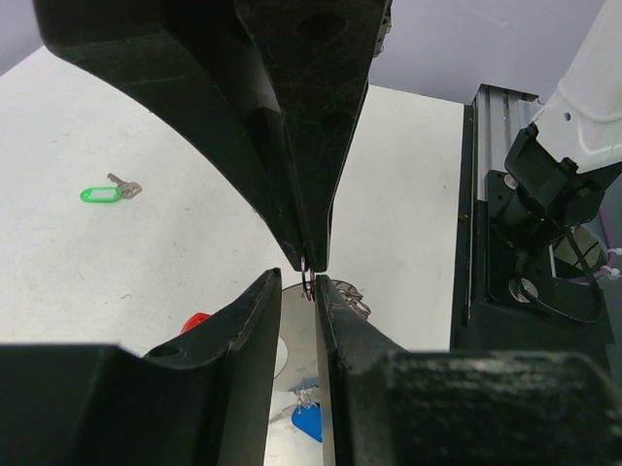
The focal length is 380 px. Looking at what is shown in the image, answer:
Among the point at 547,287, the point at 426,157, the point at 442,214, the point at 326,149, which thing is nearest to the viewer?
the point at 326,149

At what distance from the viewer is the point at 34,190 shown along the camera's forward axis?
1.488ft

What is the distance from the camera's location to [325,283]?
0.13 metres

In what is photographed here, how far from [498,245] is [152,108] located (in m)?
0.43

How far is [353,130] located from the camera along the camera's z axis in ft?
0.31

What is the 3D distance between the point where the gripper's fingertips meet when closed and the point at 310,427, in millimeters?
218

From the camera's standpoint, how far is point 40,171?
47.3 cm

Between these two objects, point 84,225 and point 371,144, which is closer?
point 84,225

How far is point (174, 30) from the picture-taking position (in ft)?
0.20

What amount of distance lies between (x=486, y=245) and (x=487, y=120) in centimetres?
24.8

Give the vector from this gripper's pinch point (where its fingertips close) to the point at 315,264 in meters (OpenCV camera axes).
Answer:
(0.007, -0.006, 0.001)

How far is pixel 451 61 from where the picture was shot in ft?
2.00

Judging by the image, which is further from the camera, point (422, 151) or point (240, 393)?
point (422, 151)

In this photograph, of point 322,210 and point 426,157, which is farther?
point 426,157

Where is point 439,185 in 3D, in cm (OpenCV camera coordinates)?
(16.9, -6.7, 49.3)

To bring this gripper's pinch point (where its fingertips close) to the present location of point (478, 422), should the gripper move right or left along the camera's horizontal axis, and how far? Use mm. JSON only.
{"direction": "right", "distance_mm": 18}

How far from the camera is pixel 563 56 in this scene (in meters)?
0.56

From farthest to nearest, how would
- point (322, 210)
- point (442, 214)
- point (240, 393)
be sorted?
1. point (442, 214)
2. point (322, 210)
3. point (240, 393)

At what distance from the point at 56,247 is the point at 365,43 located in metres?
0.45

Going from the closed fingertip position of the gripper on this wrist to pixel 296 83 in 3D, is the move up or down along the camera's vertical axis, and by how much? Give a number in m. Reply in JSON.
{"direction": "up", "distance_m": 0.048}

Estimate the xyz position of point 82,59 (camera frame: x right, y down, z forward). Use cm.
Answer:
(-3.9, -3.0, 6.5)

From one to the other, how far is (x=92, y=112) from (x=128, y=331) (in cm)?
35.5

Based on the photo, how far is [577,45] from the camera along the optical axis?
0.54 metres

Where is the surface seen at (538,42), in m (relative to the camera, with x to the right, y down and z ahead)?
(0.337, -0.287, 0.554)

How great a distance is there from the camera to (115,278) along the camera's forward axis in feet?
1.28

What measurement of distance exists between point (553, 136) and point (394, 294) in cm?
20.3

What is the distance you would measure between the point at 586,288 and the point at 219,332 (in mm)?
460
